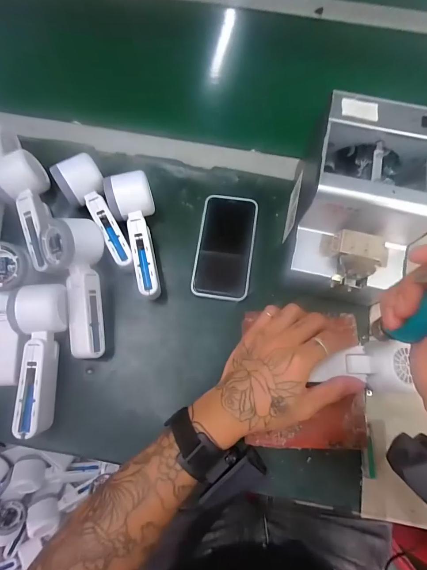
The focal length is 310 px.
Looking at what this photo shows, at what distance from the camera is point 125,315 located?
15.75 inches

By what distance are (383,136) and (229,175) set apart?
0.650 feet

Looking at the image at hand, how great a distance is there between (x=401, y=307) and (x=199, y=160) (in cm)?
33.9

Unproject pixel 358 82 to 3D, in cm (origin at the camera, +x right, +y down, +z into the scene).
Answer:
(26.3, -36.7, 56.7)

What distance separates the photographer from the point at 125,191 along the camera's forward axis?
392 mm

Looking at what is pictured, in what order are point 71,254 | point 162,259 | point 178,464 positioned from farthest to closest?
point 162,259, point 71,254, point 178,464

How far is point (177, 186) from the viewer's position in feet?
1.464

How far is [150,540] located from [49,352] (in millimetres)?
216

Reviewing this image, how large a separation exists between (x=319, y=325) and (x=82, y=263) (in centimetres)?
27.6

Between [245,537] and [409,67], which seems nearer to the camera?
[245,537]

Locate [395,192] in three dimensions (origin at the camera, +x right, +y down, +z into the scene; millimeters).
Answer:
(168, -85, 288)

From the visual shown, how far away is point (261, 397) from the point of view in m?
0.291

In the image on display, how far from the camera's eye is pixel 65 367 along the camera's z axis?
37.6 centimetres

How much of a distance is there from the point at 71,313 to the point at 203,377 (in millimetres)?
178

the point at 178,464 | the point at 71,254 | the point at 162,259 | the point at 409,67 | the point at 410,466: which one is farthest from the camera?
the point at 409,67

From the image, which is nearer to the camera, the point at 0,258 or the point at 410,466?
the point at 410,466

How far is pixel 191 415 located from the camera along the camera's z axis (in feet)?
1.023

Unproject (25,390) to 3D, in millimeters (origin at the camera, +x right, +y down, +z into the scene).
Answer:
(-203, 113, 337)

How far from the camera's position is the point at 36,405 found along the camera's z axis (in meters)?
0.336

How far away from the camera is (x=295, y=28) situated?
57.1 cm

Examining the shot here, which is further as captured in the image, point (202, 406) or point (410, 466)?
point (202, 406)

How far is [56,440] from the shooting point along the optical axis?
1.214ft

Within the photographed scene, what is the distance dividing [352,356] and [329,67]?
53.3cm
